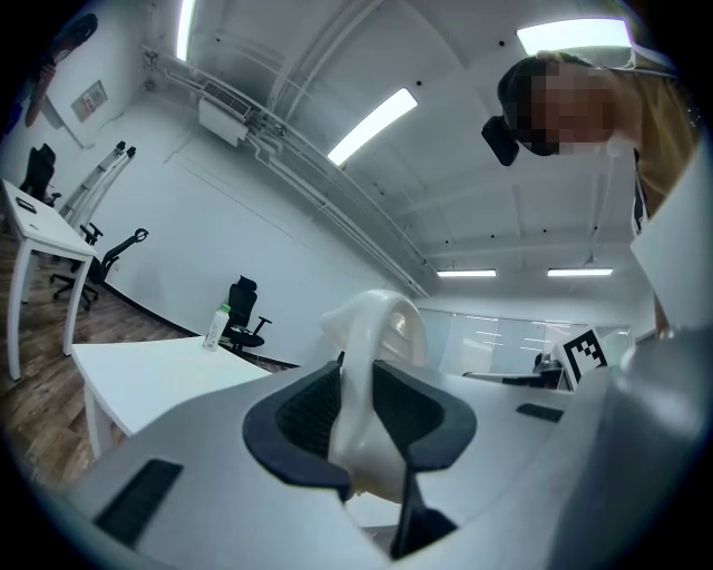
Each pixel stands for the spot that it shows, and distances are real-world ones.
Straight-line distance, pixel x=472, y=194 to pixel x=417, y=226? 5.0 ft
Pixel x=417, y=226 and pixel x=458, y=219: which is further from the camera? pixel x=417, y=226
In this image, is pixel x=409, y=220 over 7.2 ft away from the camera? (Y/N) Y
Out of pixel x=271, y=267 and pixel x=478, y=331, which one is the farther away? pixel x=478, y=331
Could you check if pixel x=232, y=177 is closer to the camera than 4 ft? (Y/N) N
